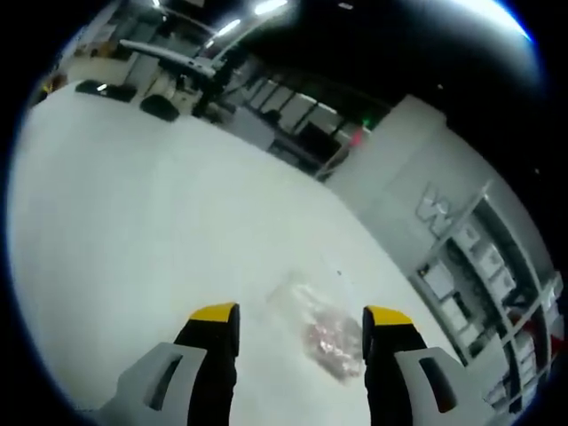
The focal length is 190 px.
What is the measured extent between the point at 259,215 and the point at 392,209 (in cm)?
251.1

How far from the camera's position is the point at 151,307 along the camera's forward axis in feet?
0.281

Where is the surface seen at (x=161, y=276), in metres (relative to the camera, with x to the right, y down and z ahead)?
(-0.097, 0.041, 0.108)

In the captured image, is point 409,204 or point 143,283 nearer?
point 143,283

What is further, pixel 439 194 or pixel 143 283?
pixel 439 194

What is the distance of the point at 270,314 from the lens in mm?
154

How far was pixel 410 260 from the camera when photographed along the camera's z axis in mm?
2164

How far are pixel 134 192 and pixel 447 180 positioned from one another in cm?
294.1

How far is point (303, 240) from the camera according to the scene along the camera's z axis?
0.318m

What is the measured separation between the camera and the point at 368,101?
300.0 cm

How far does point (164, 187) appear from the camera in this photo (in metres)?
0.171

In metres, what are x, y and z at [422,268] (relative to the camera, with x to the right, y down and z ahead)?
(1.480, 0.558, 1.792)

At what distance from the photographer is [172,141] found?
0.815 feet

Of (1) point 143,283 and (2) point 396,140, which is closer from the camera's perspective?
(1) point 143,283

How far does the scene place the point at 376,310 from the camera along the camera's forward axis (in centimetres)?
9.3

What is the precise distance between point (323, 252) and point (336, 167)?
2.602 m

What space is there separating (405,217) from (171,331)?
8.817 feet

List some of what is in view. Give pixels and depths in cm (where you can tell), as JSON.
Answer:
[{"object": "shelves", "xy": [497, 302]}, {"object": "white table", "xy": [133, 222], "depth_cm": 11.5}]
